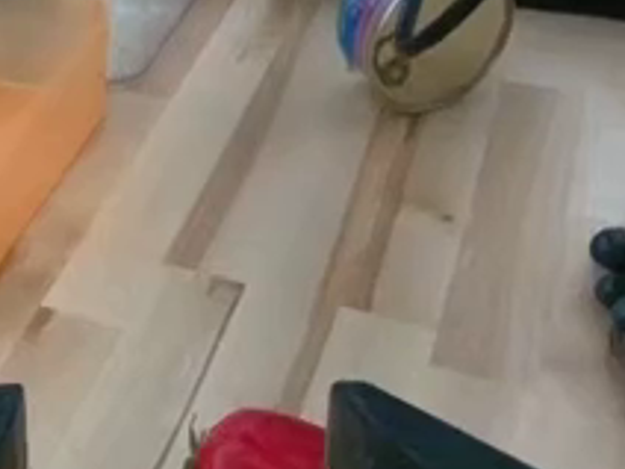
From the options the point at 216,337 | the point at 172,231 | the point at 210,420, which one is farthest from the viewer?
the point at 172,231

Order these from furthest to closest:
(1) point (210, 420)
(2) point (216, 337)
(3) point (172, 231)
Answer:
1. (3) point (172, 231)
2. (2) point (216, 337)
3. (1) point (210, 420)

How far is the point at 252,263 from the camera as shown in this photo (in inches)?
18.34

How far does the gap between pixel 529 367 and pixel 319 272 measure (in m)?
0.10

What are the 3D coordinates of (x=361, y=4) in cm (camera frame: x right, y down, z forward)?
(2.3, -12.3, 53.1)

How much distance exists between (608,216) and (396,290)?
0.12 m

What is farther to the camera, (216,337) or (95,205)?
(95,205)

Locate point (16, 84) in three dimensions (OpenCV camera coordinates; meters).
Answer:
(-0.178, -0.092, 0.557)

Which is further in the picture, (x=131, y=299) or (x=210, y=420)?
(x=131, y=299)

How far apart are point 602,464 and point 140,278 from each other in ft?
0.69

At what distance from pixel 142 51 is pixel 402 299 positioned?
0.808 feet

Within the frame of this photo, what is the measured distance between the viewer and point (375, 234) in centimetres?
48.6

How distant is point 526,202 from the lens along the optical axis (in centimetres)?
50.7

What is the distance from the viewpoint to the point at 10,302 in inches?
17.25

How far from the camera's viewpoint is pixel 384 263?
1.544 ft

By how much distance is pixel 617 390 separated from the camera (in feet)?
1.39

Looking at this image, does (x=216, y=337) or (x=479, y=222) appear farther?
(x=479, y=222)

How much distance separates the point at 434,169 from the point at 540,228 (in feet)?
0.20

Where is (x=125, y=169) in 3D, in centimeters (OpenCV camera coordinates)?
(-10.2, -3.6, 51.4)

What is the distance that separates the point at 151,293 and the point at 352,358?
98mm

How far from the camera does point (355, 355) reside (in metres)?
0.43

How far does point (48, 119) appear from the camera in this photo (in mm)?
473

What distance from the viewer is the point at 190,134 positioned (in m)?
0.54
